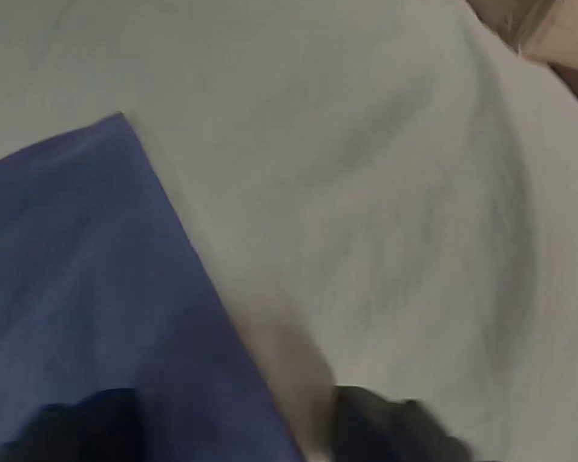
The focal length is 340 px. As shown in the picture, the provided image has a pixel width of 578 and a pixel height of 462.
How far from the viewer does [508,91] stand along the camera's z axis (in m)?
0.209

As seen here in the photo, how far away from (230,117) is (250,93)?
0.018m

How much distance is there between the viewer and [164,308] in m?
0.103

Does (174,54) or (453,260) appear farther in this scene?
(174,54)

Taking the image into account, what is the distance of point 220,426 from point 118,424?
0.103 feet

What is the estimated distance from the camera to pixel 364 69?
17.7 centimetres

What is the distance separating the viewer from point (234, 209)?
12.5 centimetres

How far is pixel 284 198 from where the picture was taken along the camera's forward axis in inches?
5.16

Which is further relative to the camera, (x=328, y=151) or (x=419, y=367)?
(x=328, y=151)

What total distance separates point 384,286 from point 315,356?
1.45 inches

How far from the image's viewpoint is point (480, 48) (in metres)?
0.229

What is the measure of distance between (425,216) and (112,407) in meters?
0.138

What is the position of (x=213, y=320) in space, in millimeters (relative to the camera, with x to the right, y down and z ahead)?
(-24, 29, 106)

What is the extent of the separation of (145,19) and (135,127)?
0.298 ft

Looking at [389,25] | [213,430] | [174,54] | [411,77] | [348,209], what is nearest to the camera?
[213,430]

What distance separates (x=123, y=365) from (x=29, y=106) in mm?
134

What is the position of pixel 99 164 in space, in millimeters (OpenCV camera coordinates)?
(-73, -27, 119)

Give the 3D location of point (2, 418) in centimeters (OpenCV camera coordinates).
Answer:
(-9.3, 6.3, 7.5)

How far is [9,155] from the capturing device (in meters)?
0.115

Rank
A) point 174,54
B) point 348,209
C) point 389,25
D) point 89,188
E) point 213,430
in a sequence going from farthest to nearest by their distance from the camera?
point 389,25, point 174,54, point 348,209, point 89,188, point 213,430

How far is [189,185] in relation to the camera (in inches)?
4.95

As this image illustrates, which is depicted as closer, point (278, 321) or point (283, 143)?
point (278, 321)

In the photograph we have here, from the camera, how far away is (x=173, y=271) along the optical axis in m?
0.107
